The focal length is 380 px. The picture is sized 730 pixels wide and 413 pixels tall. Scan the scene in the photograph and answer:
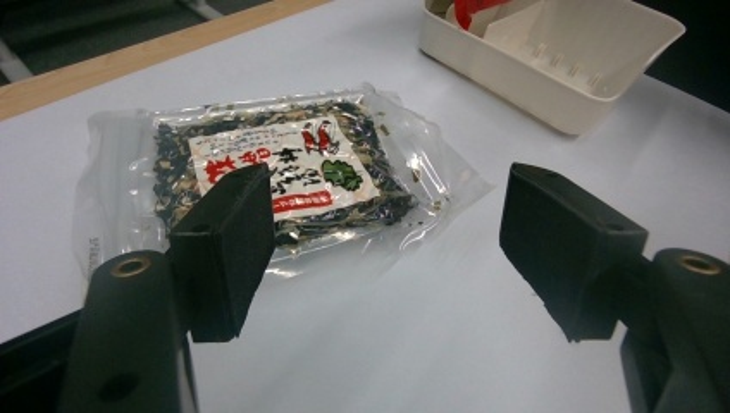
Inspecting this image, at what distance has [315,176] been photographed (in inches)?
10.78

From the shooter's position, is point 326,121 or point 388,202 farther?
point 326,121

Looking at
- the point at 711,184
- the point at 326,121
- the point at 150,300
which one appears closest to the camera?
the point at 150,300

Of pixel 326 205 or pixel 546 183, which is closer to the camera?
pixel 546 183

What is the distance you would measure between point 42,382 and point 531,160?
36.3cm

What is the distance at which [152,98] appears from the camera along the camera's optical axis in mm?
328

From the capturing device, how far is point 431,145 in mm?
310

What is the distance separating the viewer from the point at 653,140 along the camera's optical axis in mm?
400

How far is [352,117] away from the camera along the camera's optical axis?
1.081 feet

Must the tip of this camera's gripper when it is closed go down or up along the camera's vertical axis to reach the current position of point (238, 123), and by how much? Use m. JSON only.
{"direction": "up", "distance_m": 0.064}

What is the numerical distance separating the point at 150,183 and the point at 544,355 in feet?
0.929

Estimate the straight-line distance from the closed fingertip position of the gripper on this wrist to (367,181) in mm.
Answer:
172

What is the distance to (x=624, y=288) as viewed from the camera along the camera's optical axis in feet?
0.241

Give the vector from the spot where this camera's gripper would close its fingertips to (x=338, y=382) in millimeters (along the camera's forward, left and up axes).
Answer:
(98, 19, -102)

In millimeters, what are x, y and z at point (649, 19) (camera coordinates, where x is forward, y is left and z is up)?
(382, -293, 193)

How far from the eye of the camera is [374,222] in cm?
25.7

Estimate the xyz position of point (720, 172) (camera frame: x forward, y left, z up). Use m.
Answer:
(0.381, -0.365, 0.035)

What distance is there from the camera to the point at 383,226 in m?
0.257

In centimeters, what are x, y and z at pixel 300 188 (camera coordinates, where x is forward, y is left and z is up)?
(26.5, 4.6, 1.3)

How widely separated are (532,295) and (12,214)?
1.151 feet

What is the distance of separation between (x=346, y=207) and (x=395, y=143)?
0.085 meters

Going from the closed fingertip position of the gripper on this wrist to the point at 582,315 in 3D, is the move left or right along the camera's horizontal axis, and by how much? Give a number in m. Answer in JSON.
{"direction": "right", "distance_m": 0.041}

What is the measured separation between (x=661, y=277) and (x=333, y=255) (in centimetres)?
20.5

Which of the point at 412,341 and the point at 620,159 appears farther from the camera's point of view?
the point at 620,159

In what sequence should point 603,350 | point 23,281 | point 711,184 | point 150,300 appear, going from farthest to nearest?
point 711,184, point 603,350, point 23,281, point 150,300

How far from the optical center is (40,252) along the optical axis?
0.228 metres

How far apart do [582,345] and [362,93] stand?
0.268m
